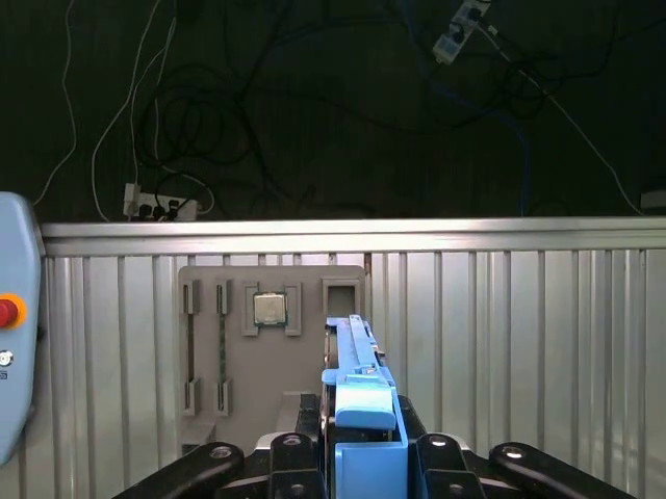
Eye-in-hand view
<question>How far back from the lens is the ribbed metal table near (519,333)? Say it as you would aloud. Not visible? Then just say "None".</question>
<answer>nineteen inches</answer>
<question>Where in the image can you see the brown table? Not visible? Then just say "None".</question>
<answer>None</answer>
<question>Quick one: depth of the surface at (32,67)? Say it as you would aloud.</question>
<answer>fifty-one inches</answer>
